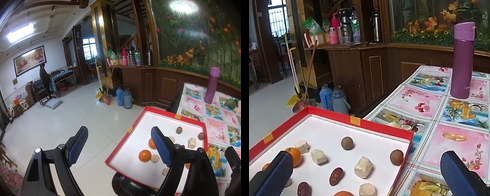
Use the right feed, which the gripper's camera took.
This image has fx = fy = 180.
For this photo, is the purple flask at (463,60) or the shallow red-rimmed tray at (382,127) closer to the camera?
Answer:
shallow red-rimmed tray
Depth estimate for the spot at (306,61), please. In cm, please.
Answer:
212
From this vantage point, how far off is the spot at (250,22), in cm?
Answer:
339
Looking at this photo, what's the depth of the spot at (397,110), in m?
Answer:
0.45
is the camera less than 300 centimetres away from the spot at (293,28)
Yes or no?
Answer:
Yes
